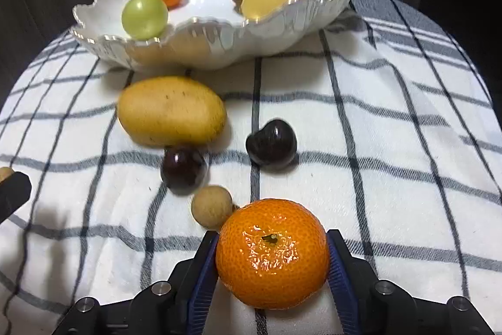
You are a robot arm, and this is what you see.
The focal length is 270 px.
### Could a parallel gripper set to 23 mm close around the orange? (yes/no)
No.

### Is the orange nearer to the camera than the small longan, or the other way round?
The orange.

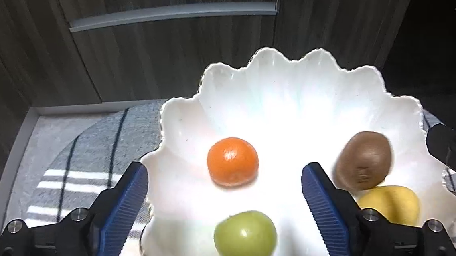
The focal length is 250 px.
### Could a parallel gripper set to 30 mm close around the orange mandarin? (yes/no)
No.

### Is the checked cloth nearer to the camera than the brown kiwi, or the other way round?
The brown kiwi.

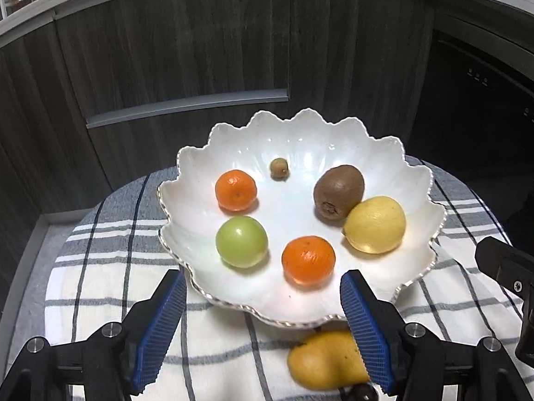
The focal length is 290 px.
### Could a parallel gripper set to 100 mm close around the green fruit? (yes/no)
Yes.

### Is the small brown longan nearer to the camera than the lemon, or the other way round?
The lemon.

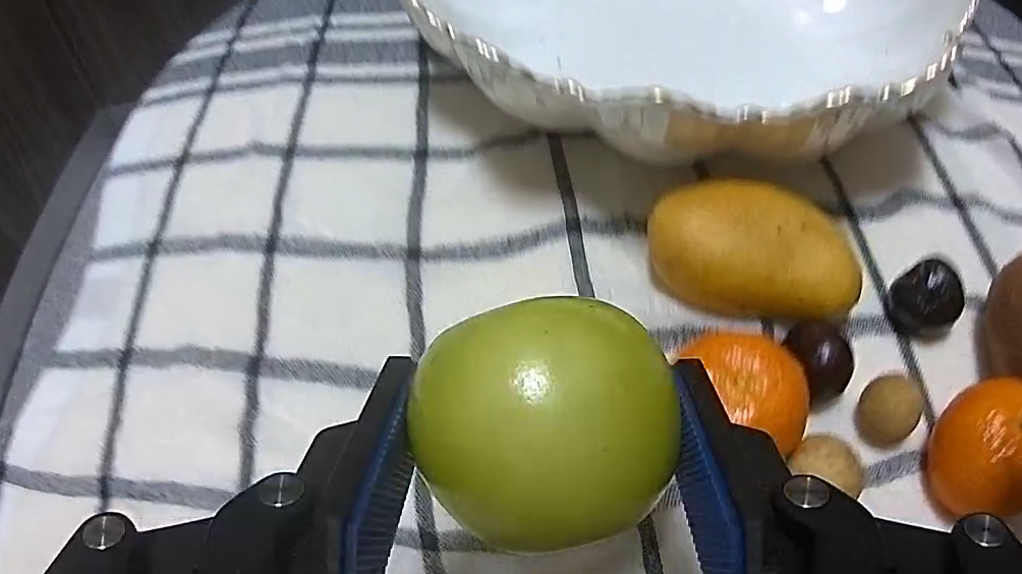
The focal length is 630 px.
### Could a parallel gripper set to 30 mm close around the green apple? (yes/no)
No.

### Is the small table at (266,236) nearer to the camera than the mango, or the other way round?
The mango.

